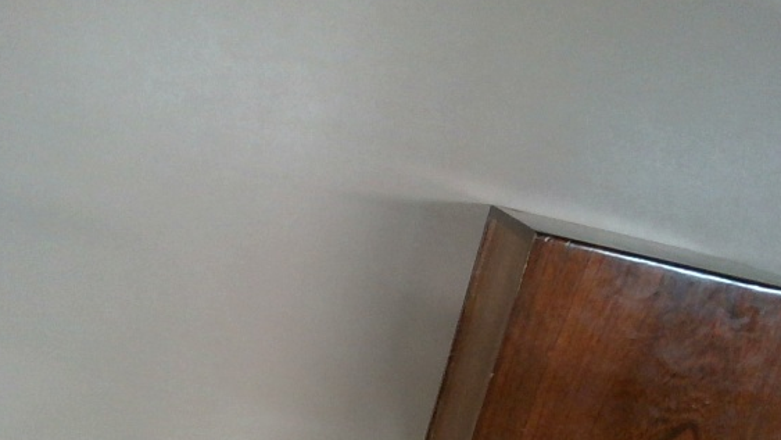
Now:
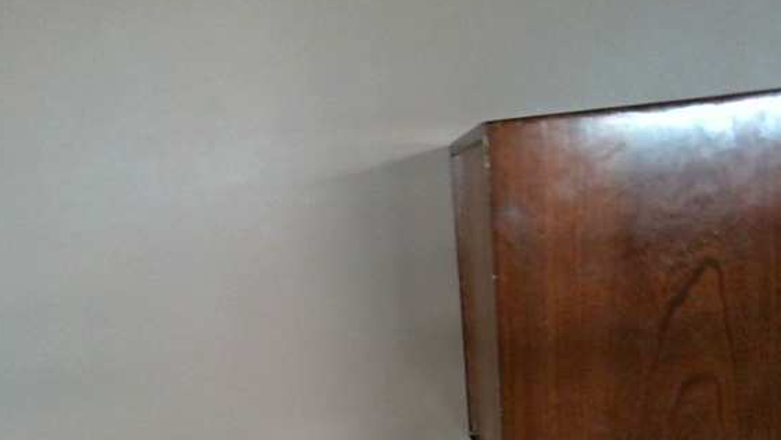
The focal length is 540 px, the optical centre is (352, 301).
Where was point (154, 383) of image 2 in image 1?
[134, 330]
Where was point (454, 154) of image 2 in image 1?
[492, 217]
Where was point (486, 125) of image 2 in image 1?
[534, 235]
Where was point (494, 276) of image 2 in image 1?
[492, 374]
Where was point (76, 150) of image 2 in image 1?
[125, 82]
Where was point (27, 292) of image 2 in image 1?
[34, 203]
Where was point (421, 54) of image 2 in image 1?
[495, 107]
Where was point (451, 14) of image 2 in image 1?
[538, 78]
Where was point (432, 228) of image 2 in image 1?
[447, 275]
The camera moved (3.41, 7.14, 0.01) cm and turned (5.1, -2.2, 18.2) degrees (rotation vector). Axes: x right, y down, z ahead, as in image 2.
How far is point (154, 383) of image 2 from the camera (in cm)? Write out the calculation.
Same point in image 1: (134, 330)
Lens distortion: small
Without the rotation = (134, 330) rotated by (-5.1, 2.2, -18.2) degrees = (182, 441)
Shift in y = 441 - 383 = 58 px
Pixels from centre = 441 - 301 = 140 px
Depth = (focal length * move down - pixels from centre * move ahead) / shift = (540 * 7.14 - 140 * 0.01) / 58 = (3855.6 - 1.4) / 58 = 3854.2 / 58 = 66.5 cm
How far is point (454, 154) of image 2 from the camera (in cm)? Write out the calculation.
Same point in image 1: (492, 217)
Lens distortion: small
Without the rotation = (492, 217) rotated by (-5.1, 2.2, -18.2) degrees = (486, 222)
Shift in y = 222 - 154 = 68 px
Pixels from centre = 222 - 301 = -79 px
Depth = (focal length * move down - pixels from centre * move ahead) / shift = (540 * 7.14 - (-79) * 0.01) / 68 = (3855.6 - (-0.79)) / 68 = 3856.39 / 68 = 56.7 cm
